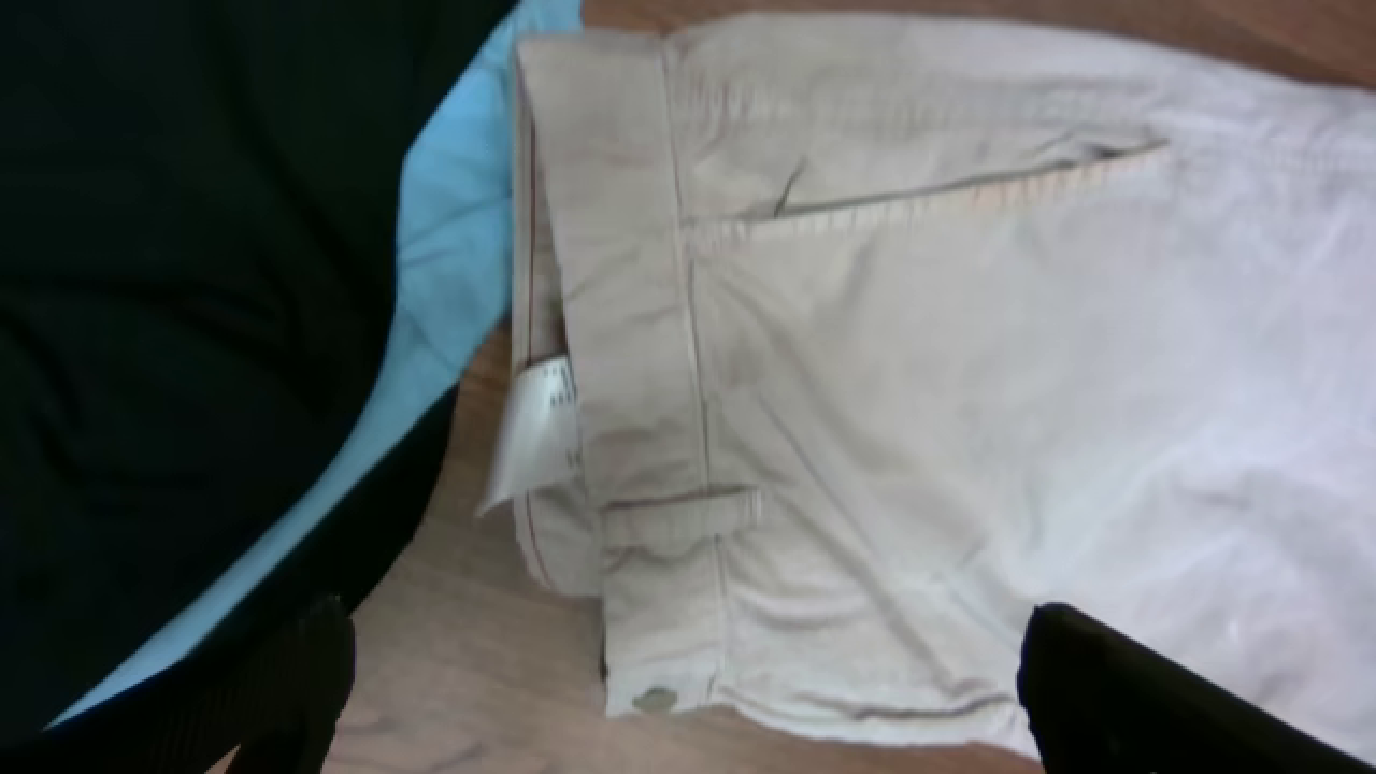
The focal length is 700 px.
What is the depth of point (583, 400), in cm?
24.0
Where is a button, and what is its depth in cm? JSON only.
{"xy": [654, 701], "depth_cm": 26.8}
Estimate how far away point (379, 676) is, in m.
0.27
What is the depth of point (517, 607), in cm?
27.6
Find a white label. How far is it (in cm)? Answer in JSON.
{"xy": [534, 431], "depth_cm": 24.2}
